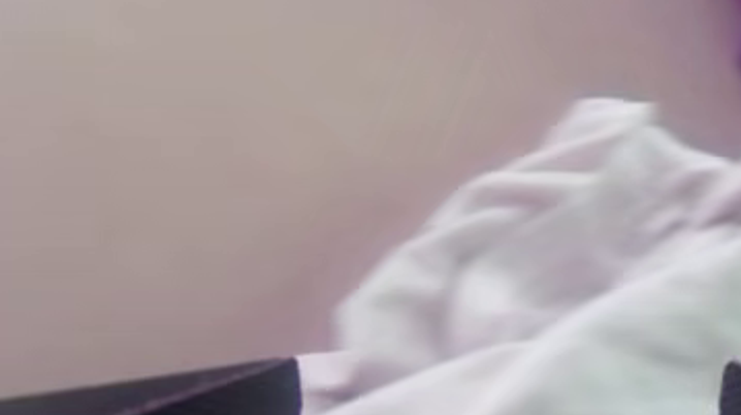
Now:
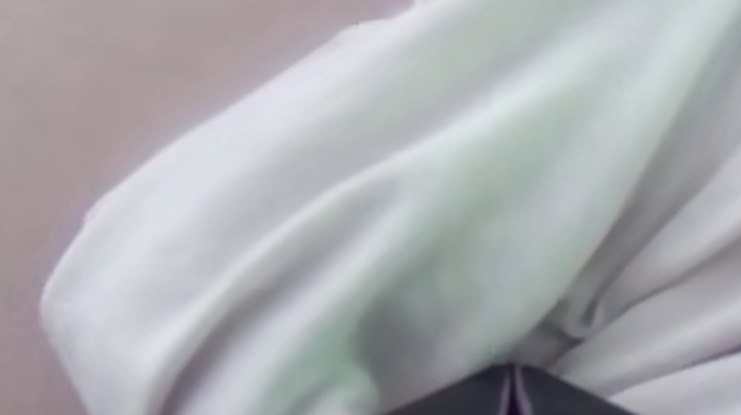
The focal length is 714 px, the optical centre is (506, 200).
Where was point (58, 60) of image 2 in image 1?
[87, 358]
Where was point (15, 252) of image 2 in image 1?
out of view
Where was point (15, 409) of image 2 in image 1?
out of view
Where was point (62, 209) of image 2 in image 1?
out of view
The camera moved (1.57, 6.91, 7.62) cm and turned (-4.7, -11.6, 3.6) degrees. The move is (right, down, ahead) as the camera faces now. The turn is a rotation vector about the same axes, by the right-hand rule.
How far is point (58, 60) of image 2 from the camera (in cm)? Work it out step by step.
In image 1: (87, 358)
Lens distortion: too large to triangulate
Depth by eye ≈ 13.3 cm
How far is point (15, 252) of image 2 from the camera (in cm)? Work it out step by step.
In image 1: out of view, so can't triangulate
Depth by eye ≈ 11.8 cm
